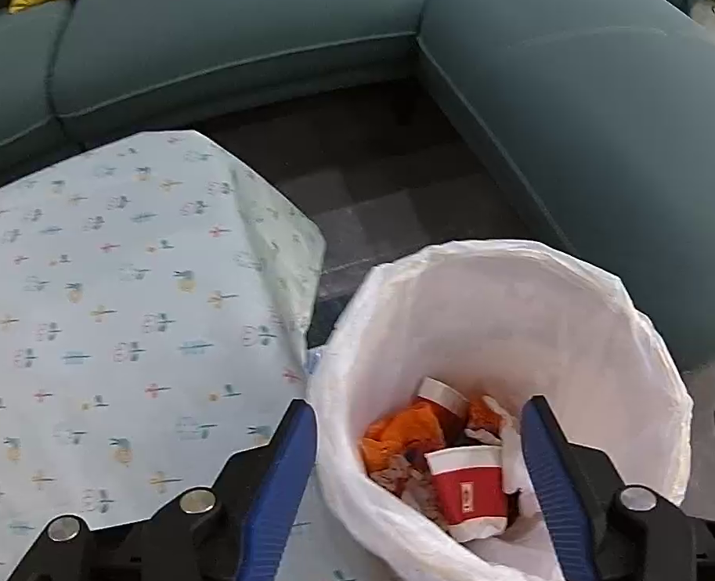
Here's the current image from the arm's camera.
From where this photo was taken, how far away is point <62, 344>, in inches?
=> About 12.5 in.
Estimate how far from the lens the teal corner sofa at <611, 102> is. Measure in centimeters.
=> About 55.3 cm.
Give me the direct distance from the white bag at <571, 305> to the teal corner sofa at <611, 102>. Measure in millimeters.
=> About 378 mm.
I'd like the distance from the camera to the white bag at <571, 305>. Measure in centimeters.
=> About 35.1 cm.
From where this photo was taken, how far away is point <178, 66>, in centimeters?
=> About 70.2 cm.
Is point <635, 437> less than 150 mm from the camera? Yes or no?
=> No.
